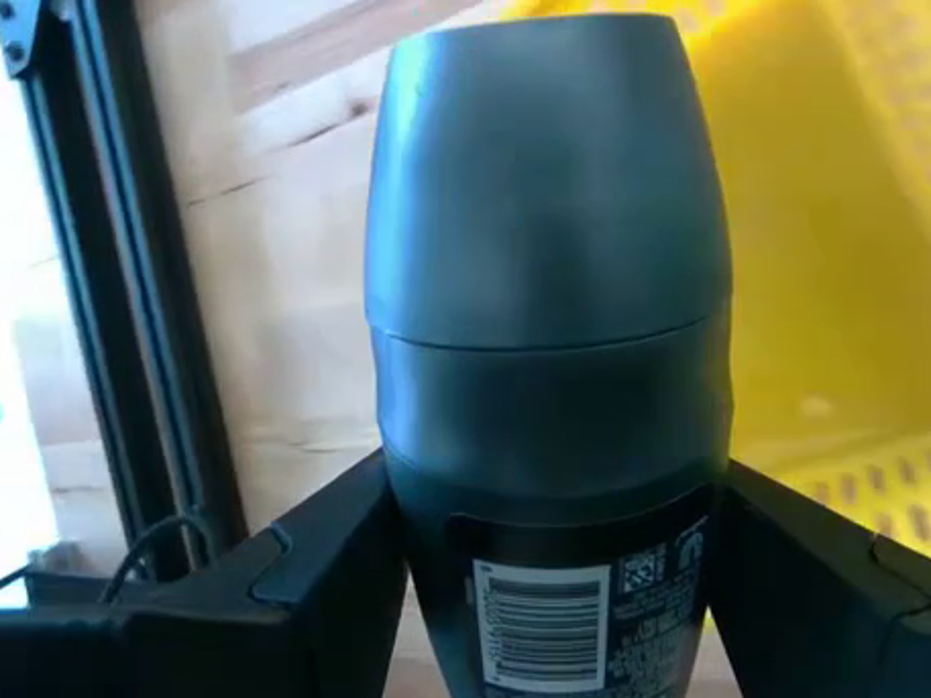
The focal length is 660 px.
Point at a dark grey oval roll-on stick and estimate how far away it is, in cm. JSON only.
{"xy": [549, 267], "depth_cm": 6.6}
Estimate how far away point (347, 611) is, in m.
0.073
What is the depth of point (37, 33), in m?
0.316
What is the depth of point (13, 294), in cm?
39.7
